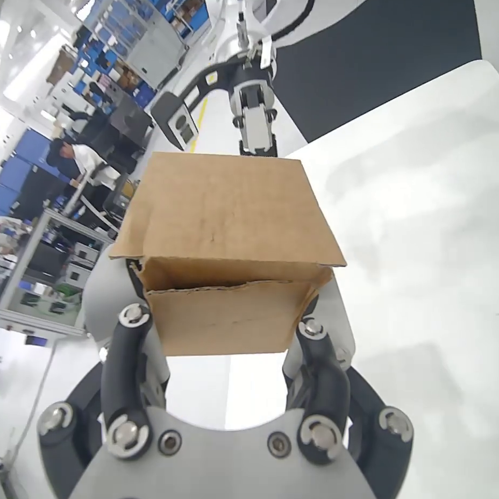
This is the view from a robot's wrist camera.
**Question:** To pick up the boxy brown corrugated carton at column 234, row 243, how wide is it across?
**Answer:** 0.081 m.

